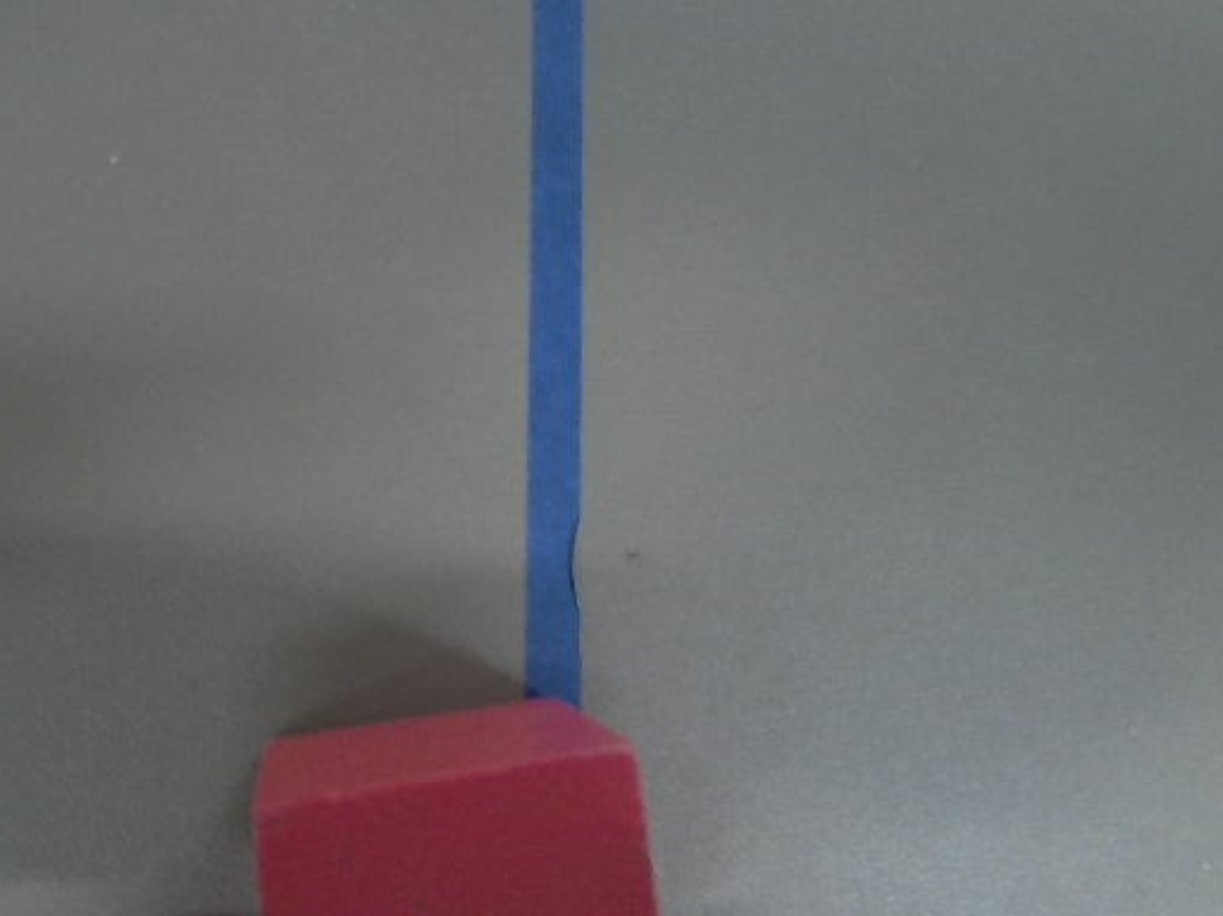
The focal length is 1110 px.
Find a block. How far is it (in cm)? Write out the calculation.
Location: (489, 821)
Opposite edges: (256, 817), (644, 817)
Apparent size = 644 - 256 = 388 px
Actual size: about 5.3 cm
Depth = focal length * actual size / apparent size = 1110 * 5.3 / 388 = 15.2 cm
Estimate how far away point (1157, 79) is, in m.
0.24
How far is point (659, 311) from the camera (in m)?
0.21
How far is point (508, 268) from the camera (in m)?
0.21
